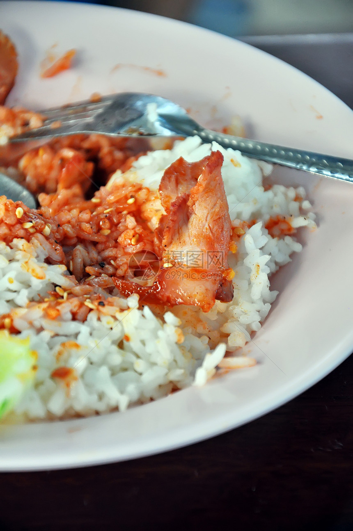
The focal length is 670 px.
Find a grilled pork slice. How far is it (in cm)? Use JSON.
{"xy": [190, 237], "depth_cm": 21.3}
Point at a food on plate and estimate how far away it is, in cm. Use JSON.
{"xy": [59, 64], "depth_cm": 27.8}
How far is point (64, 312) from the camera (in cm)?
20.1
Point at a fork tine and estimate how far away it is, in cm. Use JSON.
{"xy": [52, 131], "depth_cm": 25.7}
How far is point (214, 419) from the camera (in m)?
0.176
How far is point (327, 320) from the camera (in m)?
0.196
